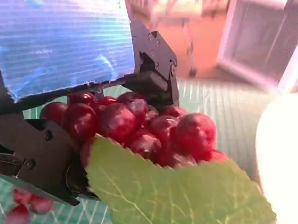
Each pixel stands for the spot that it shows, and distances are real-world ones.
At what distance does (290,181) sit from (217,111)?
0.383 feet

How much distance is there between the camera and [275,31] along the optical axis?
1706mm

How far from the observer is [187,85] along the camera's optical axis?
0.35 meters

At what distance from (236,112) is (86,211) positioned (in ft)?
0.72

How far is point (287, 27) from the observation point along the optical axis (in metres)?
1.63

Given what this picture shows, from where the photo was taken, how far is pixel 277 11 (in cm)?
164.3

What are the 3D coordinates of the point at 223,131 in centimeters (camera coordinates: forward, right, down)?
(26.8, 8.8, 2.3)

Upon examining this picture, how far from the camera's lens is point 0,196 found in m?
0.19

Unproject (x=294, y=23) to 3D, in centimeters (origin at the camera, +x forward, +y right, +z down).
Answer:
(158.0, 98.1, -59.3)

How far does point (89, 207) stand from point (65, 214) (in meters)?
0.02

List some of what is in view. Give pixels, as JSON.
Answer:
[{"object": "grapes", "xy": [133, 126]}, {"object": "green leaf", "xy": [181, 207]}]

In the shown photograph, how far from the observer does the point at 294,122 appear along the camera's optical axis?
234 mm

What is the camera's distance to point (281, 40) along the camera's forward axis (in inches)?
66.53

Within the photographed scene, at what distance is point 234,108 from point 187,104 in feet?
0.21

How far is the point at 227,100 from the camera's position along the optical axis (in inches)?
12.64
